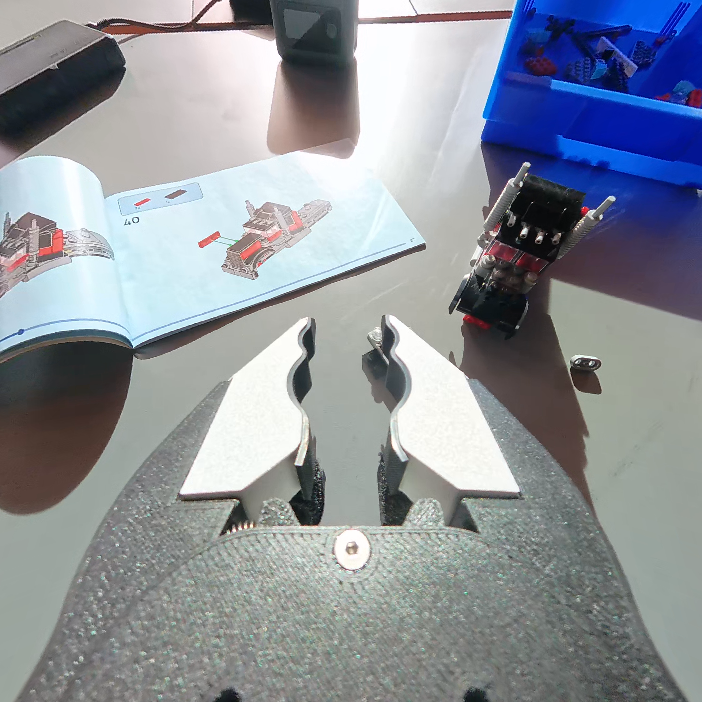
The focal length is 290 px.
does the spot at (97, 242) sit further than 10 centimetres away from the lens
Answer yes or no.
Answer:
Yes
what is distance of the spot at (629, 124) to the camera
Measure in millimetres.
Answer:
202 millimetres
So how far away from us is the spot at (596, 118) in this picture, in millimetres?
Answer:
204 millimetres
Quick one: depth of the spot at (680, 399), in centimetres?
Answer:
16.9 centimetres
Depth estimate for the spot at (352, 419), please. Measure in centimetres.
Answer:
15.9 centimetres
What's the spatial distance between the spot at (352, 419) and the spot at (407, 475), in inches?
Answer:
3.5 inches
